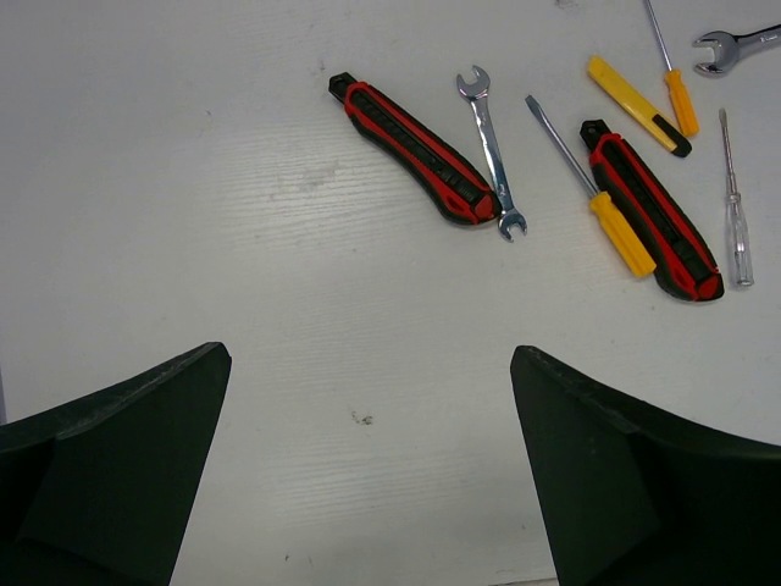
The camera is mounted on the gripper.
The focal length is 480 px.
* **the orange screwdriver @ (679, 94) horizontal side vs hand:** right
* **the orange screwdriver @ (679, 94) depth value:** 35 centimetres
* **distance camera to the wrench @ (476, 92):** 36 centimetres
* **the wrench @ (476, 92) side-to-side offset:** right by 7 centimetres
